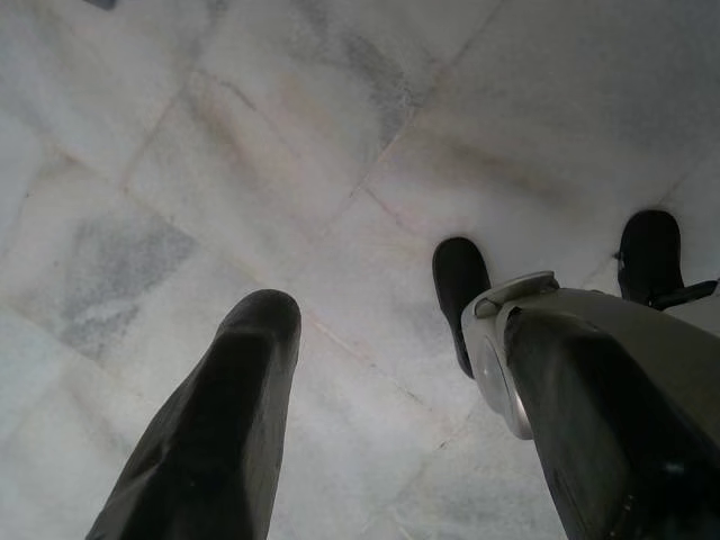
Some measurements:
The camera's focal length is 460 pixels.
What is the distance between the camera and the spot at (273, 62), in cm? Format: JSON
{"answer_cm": 60.3}
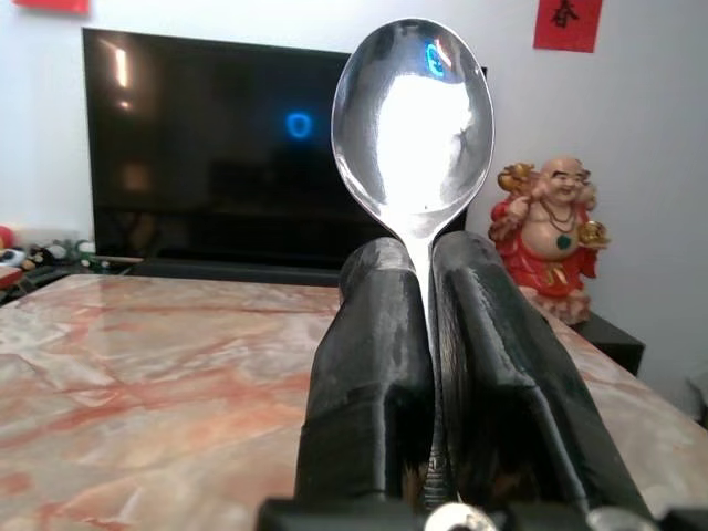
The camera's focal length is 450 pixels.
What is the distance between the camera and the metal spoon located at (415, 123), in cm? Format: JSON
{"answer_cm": 10.7}
